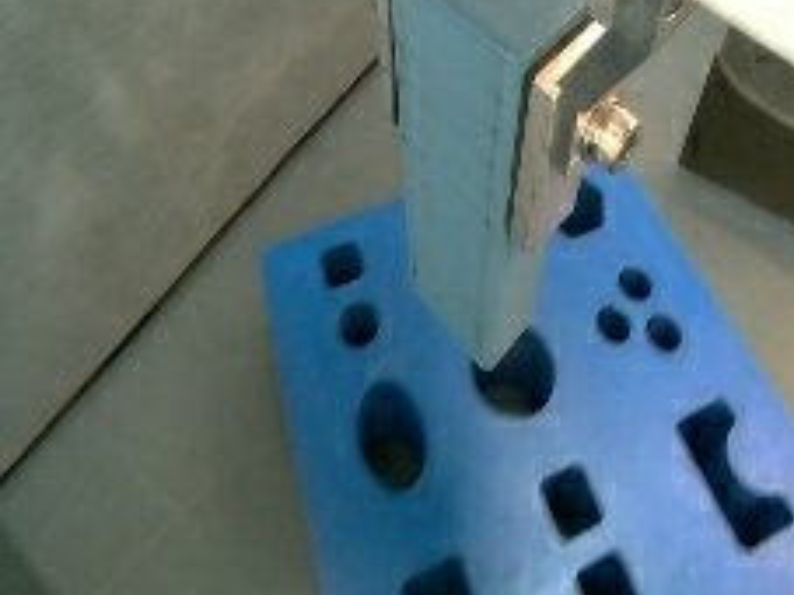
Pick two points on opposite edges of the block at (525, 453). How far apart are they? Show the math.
Real span ≈ 23.5 cm
Edges: (302, 496), (783, 405)
Span in pixels = sqrt((783 - 302)^2 + (496 - 405)^2) = 490 px
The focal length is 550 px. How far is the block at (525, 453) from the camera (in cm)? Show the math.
Depth = focal length * real span / span in pixels = 550 * 23.5 / 490 = 26.4 cm
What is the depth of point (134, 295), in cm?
34.4
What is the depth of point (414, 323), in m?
0.29
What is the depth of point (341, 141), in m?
0.43
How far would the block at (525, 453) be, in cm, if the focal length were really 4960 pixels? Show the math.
Depth = focal length * real span / span in pixels = 4960 * 23.5 / 490 = 237.9 cm
